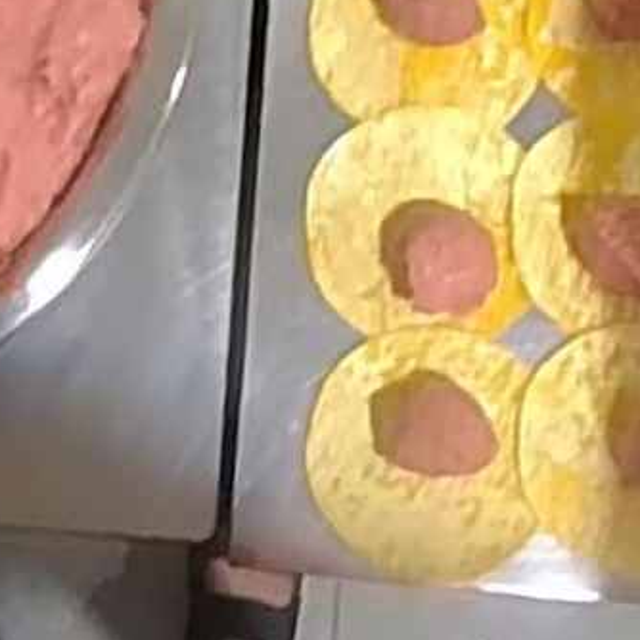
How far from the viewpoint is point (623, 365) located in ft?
1.767

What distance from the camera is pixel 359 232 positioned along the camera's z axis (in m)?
0.529

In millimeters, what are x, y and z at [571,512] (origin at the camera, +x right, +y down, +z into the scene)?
(85, 65, 533)

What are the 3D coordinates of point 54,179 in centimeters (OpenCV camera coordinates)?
(-7.4, -3.9, 41.8)

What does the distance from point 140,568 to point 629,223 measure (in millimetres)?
844

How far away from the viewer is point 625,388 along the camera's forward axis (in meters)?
0.537

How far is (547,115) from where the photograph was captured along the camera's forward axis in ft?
1.762

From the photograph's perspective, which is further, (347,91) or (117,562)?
(117,562)

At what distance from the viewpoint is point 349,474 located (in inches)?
20.81

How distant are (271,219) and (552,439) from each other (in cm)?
12.2

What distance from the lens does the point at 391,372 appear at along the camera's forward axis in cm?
53.0

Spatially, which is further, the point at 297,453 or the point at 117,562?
the point at 117,562

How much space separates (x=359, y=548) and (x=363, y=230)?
109mm

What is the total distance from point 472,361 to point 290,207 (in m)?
0.082

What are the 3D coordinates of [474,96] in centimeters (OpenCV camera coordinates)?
(5.4, -7.9, 53.6)

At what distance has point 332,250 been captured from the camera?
0.528 metres

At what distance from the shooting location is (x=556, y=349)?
0.535m

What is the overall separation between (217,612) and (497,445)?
736mm

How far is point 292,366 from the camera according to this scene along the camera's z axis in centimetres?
52.6

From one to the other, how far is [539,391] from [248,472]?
10.4 cm
